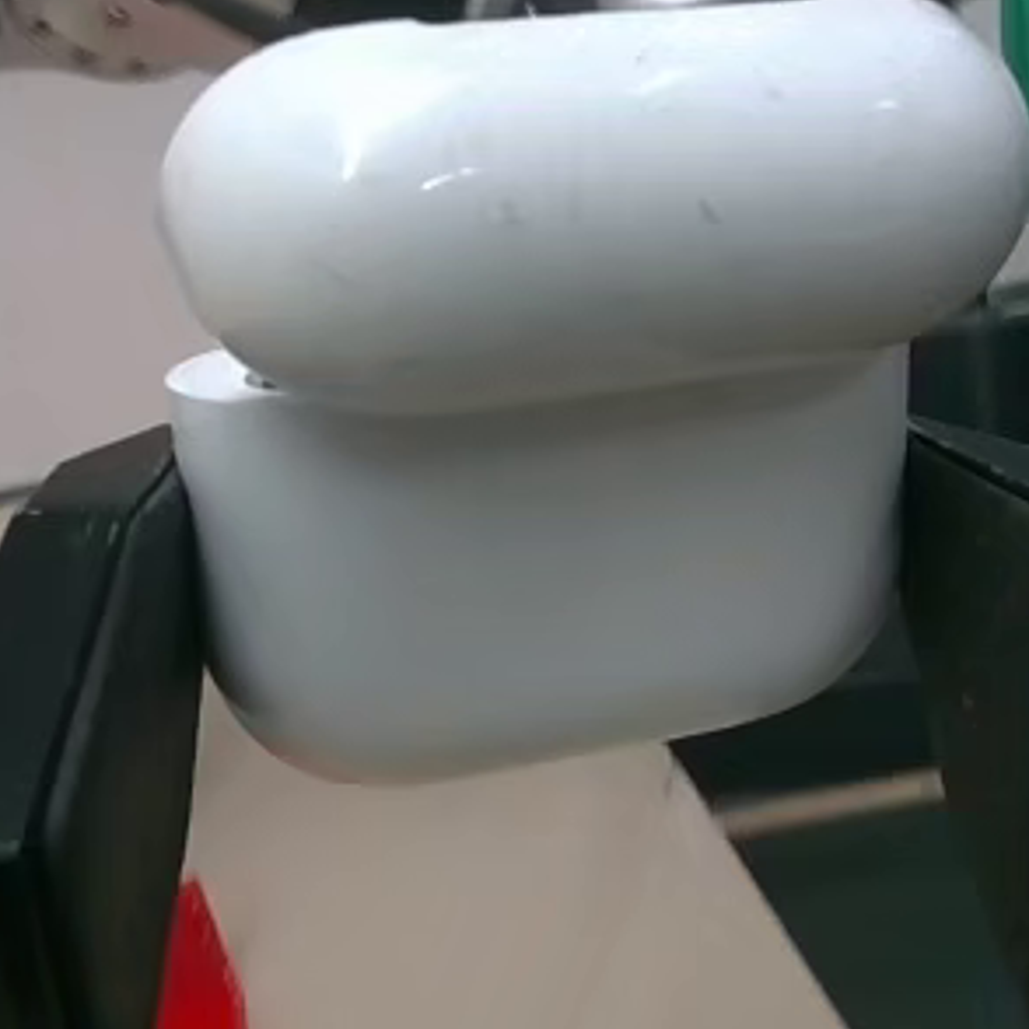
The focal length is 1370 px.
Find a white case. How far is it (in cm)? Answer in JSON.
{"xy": [575, 376], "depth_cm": 7.7}
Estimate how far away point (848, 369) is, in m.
0.086
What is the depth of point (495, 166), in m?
0.071
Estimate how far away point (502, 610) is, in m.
0.087
